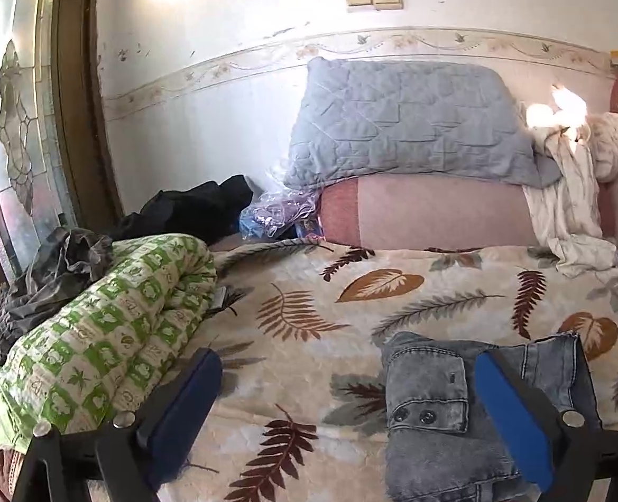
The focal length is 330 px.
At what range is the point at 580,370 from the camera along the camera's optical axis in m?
0.255

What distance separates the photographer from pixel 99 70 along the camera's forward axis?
984mm

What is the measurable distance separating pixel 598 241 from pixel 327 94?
0.754m

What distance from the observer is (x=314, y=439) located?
31.8 cm

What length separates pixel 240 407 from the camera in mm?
367

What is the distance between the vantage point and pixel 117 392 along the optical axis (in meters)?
0.335

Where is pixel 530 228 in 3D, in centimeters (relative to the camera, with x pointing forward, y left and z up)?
(63.6, -51.9, 5.8)

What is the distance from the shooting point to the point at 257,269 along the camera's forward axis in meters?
0.701

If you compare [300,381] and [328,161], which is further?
[328,161]

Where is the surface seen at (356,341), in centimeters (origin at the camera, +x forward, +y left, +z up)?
(47.6, -7.0, -13.7)

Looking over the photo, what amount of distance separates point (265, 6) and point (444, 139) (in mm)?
741

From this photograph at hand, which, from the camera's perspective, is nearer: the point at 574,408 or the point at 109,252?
the point at 574,408

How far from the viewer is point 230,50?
3.010 ft

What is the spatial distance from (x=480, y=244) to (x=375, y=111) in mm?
401

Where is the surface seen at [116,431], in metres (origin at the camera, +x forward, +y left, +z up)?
(0.067, 0.054, -0.048)

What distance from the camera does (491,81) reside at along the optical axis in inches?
26.52

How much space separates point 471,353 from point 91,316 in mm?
464

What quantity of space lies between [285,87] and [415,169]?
1.696ft

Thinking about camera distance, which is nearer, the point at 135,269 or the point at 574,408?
the point at 574,408

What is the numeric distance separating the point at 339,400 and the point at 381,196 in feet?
1.622

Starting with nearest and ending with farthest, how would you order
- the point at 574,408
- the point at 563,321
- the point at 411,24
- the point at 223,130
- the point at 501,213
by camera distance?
the point at 574,408 < the point at 563,321 < the point at 501,213 < the point at 411,24 < the point at 223,130

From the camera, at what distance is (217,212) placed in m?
0.839

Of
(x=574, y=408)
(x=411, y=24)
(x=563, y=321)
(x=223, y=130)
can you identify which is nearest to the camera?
(x=574, y=408)
